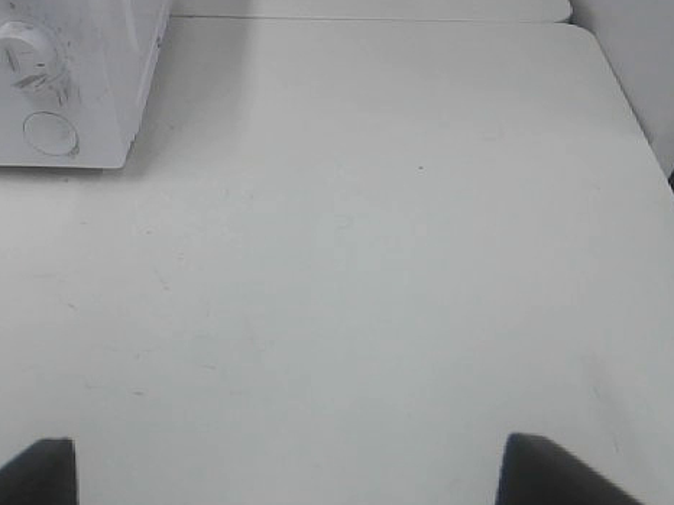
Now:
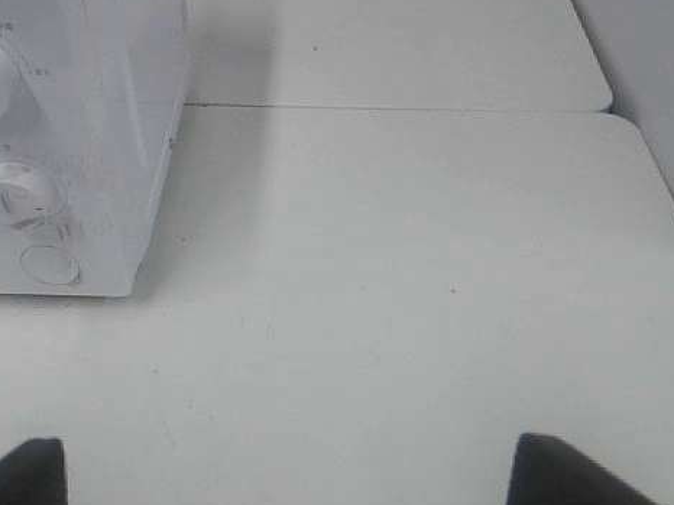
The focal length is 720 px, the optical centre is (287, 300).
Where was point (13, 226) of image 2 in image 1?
[17, 84]
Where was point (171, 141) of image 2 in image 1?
[159, 41]
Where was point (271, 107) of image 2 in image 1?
[253, 18]
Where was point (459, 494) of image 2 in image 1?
[422, 322]
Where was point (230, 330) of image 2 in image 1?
[216, 199]
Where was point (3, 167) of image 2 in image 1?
[8, 25]
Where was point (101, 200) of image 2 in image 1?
[98, 62]
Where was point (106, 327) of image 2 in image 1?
[102, 197]
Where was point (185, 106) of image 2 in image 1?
[172, 16]
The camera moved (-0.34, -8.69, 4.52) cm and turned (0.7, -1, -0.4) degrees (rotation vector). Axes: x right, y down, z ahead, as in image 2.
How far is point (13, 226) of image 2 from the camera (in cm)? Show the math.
Match in image 1: (17, 84)
Lens distortion: small
With the camera's turn undone = (17, 84) rotated by (-0.7, 1, 0.4) degrees = (34, 93)
Shift in y = 93 - 226 = -133 px
Pixels from centre = 93 - 300 = -207 px
Depth = (focal length * move down - pixels from centre * move ahead) / shift = (720 * (-8.69) - (-207) * 4.52) / (-133) = (-6256.8 - (-935.64)) / (-133) = -5321.16 / (-133) = 40.0 cm
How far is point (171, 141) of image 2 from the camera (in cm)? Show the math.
Match in image 1: (159, 41)
Lens distortion: small
With the camera's turn undone = (159, 41) rotated by (-0.7, 1, 0.4) degrees = (174, 51)
Shift in y = 51 - 141 = -90 px
Pixels from centre = 51 - 300 = -249 px
Depth = (focal length * move down - pixels from centre * move ahead) / shift = (720 * (-8.69) - (-249) * 4.52) / (-90) = (-6256.8 - (-1125.48)) / (-90) = -5131.32 / (-90) = 57.0 cm
